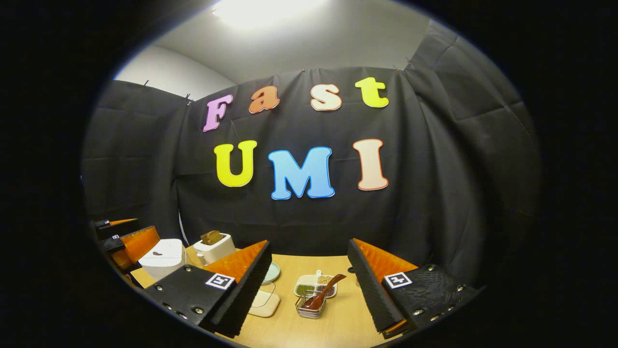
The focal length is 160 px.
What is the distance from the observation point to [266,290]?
0.433 metres

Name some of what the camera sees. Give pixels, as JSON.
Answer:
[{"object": "rice cooker", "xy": [163, 256]}, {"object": "rice container", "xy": [266, 303]}, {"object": "wire chopstick holder", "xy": [309, 309]}]

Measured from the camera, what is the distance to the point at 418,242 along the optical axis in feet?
2.093

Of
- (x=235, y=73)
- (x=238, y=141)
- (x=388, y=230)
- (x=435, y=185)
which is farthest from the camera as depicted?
(x=235, y=73)

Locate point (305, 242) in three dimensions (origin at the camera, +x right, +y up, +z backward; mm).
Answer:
(-22, -432, -828)

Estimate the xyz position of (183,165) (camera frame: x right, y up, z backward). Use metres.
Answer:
(-0.918, 0.092, -0.851)

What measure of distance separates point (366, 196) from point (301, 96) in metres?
0.779

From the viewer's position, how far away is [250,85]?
2.945ft

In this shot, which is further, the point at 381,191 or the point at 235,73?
the point at 235,73

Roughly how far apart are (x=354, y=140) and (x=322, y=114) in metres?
0.255

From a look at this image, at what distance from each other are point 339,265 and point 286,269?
0.825 feet

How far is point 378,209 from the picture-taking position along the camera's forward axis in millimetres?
772

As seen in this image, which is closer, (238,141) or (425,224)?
(425,224)

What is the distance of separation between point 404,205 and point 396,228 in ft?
0.507

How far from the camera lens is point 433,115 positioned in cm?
60.4

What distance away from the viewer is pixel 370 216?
77.9 cm

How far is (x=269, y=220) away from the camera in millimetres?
855

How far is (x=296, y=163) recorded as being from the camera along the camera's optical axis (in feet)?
2.770
